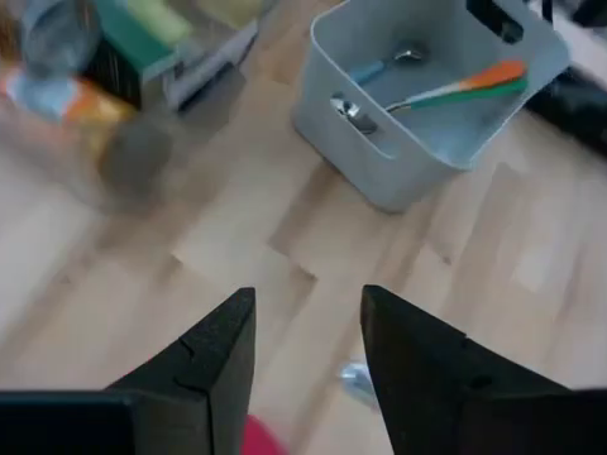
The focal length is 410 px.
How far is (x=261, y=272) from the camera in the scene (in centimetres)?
26.9

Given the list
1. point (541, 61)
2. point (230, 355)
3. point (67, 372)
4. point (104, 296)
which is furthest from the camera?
point (541, 61)

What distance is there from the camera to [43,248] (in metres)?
0.23

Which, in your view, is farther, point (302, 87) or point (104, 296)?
point (302, 87)

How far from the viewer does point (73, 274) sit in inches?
9.15

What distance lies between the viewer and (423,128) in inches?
14.24

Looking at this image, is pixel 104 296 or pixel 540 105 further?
pixel 540 105

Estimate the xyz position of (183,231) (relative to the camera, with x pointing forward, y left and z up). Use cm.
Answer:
(26.4, 7.9, -0.3)

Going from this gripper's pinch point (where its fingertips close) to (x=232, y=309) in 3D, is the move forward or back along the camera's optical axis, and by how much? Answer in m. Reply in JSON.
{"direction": "back", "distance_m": 0.020}

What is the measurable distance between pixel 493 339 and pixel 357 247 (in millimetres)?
119

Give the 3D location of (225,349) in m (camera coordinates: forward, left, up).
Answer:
(0.070, 0.014, -0.021)

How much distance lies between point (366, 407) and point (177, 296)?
13.5 centimetres

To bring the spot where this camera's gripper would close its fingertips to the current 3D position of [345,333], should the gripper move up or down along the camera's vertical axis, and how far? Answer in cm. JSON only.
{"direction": "down", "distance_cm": 4.9}

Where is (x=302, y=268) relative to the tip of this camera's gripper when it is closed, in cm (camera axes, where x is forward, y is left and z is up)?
(17.0, 0.3, -0.8)

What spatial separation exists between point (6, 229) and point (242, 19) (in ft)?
0.76

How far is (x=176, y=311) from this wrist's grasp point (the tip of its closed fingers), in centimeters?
15.8

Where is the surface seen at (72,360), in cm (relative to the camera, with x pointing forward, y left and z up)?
(21.5, 12.7, -7.4)

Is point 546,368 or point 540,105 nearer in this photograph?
point 546,368

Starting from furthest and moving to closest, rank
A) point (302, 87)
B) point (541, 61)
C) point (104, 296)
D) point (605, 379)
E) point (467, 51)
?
point (467, 51), point (541, 61), point (605, 379), point (302, 87), point (104, 296)

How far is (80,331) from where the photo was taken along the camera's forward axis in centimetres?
22.2

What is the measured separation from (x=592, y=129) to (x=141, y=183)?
41.1 cm

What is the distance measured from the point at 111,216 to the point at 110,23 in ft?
0.38

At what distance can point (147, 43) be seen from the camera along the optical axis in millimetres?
238

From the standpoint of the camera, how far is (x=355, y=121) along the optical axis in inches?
10.71

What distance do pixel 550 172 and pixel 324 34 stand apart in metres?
0.25

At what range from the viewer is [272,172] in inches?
11.92

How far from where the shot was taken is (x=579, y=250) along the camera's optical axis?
0.36m
